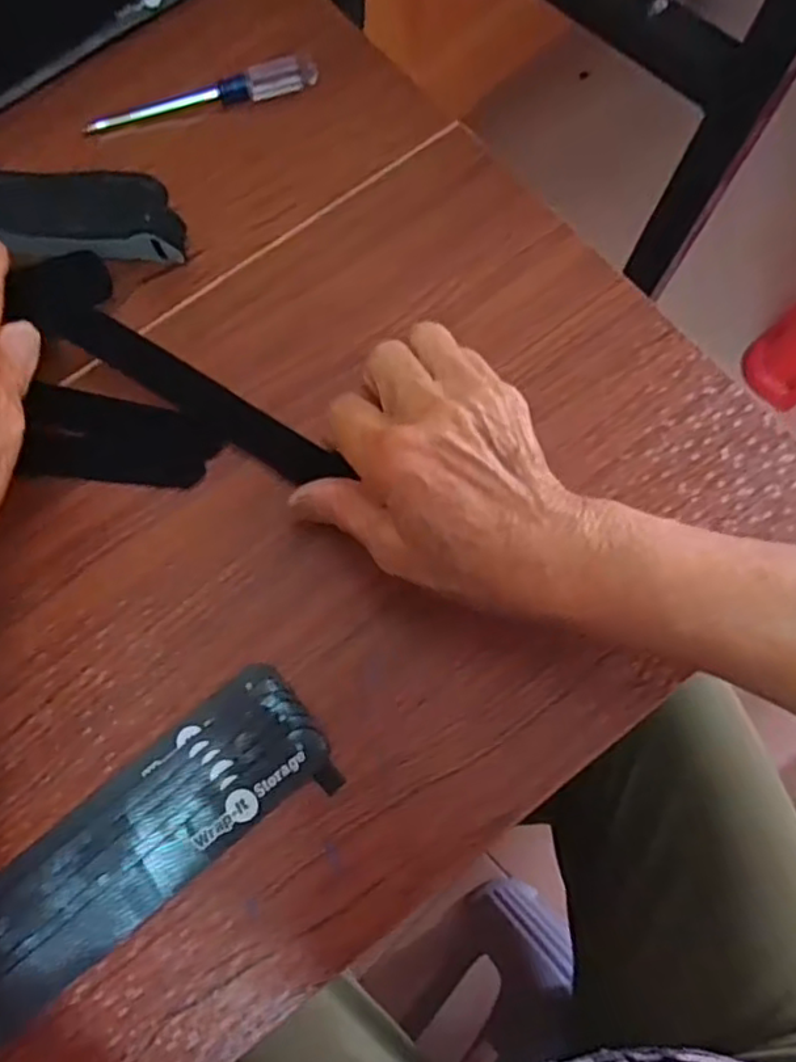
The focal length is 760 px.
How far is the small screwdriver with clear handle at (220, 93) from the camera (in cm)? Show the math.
Endpoints: (87, 135), (316, 66)
True size ≈ 12.6 cm
Size in the image = √((316 − 87)² + (135 − 66)²) = 239 px
Depth = focal length × true size / size in the image = 760 × 12.6 / 239 = 40.1 cm
